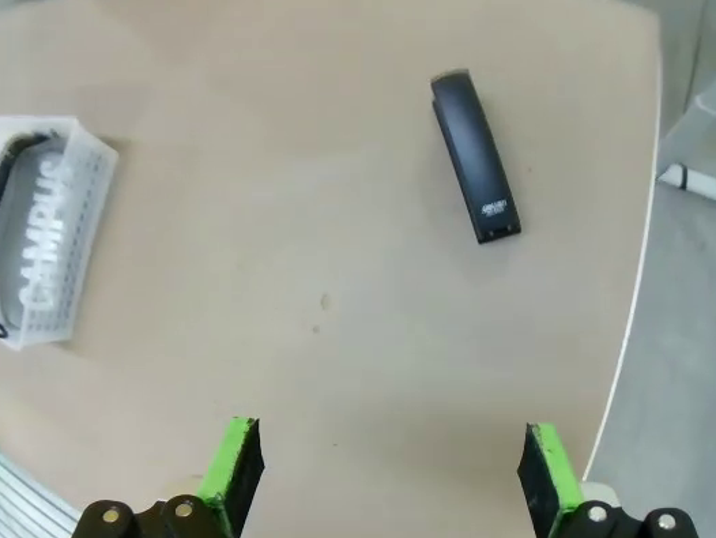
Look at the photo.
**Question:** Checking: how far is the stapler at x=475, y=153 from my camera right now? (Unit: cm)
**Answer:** 31.3

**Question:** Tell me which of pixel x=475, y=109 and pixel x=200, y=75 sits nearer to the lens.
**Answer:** pixel x=475, y=109

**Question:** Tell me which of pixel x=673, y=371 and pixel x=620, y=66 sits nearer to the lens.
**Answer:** pixel x=620, y=66

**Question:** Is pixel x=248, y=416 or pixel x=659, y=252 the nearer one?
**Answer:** pixel x=248, y=416

